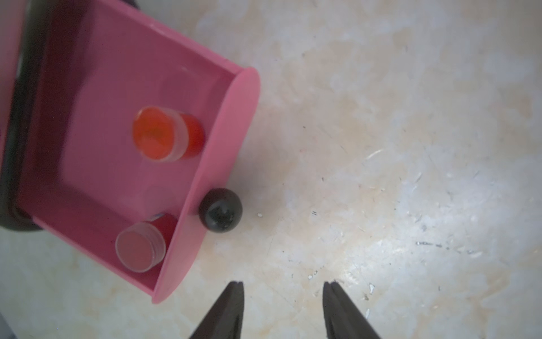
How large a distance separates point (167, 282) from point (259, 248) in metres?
0.07

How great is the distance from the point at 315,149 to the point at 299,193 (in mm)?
33

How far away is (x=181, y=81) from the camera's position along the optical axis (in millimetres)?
147

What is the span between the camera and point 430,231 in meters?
0.13

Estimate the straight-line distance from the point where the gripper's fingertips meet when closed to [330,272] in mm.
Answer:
72

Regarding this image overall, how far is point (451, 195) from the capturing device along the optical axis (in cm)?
12.4

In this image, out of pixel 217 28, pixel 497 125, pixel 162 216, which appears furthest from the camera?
pixel 162 216

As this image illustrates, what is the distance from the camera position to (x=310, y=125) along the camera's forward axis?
5.37 inches

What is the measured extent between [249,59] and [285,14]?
0.04m

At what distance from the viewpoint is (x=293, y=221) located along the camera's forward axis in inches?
5.90

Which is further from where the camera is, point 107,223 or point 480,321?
point 107,223

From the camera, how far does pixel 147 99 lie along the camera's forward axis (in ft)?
0.51

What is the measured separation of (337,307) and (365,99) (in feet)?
0.38

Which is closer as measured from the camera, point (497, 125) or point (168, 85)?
point (497, 125)

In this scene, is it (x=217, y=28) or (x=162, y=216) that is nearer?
(x=217, y=28)

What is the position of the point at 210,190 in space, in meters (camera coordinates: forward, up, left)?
(0.127, -0.009, 0.044)

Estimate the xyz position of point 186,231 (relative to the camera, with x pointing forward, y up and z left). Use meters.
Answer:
(0.124, -0.033, 0.059)

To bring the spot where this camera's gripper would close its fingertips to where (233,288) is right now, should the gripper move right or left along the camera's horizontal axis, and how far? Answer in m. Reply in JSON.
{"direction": "left", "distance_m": 0.019}

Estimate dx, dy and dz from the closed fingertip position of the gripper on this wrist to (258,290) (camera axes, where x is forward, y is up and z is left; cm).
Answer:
(7.0, -4.2, 1.5)

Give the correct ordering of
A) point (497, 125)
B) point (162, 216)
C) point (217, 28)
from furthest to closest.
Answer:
point (162, 216), point (217, 28), point (497, 125)

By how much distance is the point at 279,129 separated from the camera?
14.2cm

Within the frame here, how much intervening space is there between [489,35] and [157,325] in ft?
1.13

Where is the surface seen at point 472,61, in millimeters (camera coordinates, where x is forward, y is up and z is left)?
(112, 65, -116)

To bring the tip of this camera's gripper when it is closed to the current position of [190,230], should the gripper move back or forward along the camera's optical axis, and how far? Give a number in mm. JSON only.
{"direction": "forward", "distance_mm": 35}

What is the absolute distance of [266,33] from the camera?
134 mm

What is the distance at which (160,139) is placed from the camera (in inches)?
4.57

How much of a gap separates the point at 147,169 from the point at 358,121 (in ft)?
0.57
